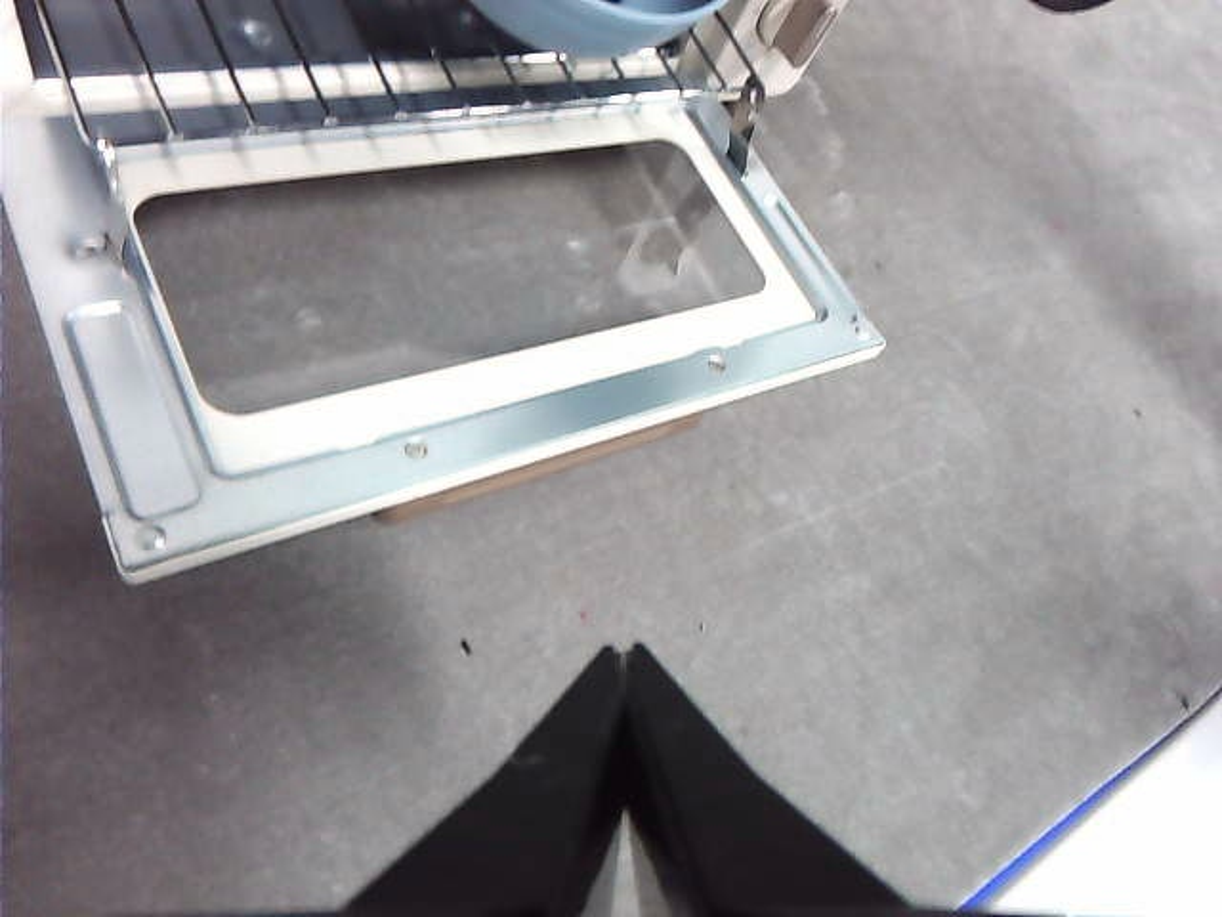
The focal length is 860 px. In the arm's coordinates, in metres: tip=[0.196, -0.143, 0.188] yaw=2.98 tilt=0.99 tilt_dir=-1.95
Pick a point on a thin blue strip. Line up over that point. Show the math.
Thin blue strip: at (1053, 835)
Going straight down, the gripper lands at: (452, 868)
Offset right in the picture ≈ 0.230 m
Offset up in the picture ≈ 0.022 m
Picture right, in the arm's axes = (cos(yaw), sin(yaw)) = (cos(2.98), sin(2.98)) = (-0.987, 0.161)
Picture up, in the arm's axes = (-sin(yaw), cos(yaw)) = (-0.161, -0.987)
Move = offset right × picture right + offset up × picture up = 0.230 × (-0.987, 0.161) + 0.022 × (-0.161, -0.987) = (-0.231, 0.015) m
Goal = tip + move = (0.196, -0.143) + (-0.231, 0.015) = (-0.035, -0.128) m
Distance to move = √((-0.231)² + 0.015²) = 0.231 m
Lined up before moving (within 0.02 m)? 0.231 ≥ 0.02, so no
